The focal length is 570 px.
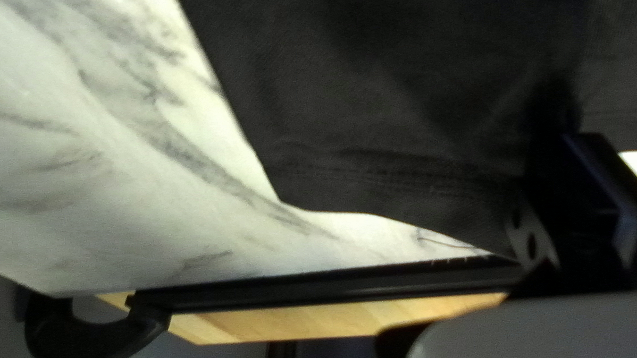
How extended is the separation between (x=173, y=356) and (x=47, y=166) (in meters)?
0.353

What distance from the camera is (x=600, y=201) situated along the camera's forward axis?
12.2 centimetres

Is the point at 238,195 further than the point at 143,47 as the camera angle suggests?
Yes

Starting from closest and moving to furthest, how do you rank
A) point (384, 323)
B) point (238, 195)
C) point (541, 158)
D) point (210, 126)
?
point (541, 158)
point (210, 126)
point (238, 195)
point (384, 323)

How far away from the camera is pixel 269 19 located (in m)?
0.153

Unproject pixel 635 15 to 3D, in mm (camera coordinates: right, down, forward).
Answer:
(81, -42, 147)

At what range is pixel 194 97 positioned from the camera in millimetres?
196

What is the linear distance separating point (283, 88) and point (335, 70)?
0.017m

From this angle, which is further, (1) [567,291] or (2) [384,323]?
(2) [384,323]

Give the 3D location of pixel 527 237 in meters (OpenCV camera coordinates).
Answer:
(0.049, 0.014, 0.137)

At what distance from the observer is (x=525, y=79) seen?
0.160 m

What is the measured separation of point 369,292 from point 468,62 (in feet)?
0.620

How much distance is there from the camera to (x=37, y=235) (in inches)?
11.97

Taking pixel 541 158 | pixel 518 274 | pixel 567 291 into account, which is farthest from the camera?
pixel 518 274

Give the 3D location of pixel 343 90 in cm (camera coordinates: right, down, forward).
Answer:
(0.7, -2.6, 16.8)

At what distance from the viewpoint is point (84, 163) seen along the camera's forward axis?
0.784 ft

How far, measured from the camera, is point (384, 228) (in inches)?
10.89

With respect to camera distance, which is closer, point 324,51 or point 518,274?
point 324,51

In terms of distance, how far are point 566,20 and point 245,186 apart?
144 mm

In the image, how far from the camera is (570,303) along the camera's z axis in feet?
0.266

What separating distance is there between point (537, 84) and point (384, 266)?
0.176 m

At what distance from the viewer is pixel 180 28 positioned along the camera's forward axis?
0.555 feet

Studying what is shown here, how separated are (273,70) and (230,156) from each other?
69mm
